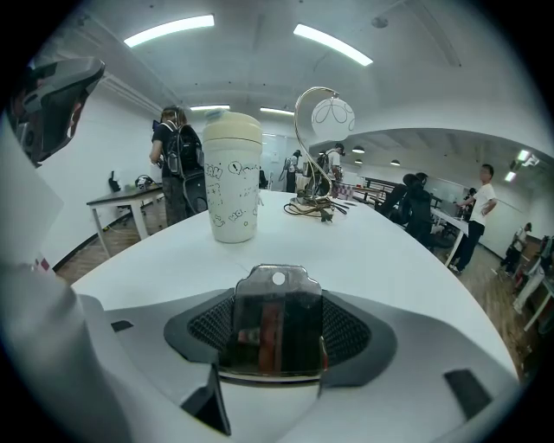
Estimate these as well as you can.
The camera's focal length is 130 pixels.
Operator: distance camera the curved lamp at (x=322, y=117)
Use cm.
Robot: 27.1
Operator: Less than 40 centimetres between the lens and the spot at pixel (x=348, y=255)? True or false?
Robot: True.
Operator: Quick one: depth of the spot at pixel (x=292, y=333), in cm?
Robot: 7.4
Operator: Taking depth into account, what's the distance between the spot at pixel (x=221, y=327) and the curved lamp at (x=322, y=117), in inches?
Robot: 17.0
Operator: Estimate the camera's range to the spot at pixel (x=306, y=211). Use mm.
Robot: 364
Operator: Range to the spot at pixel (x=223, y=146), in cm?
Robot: 13.5
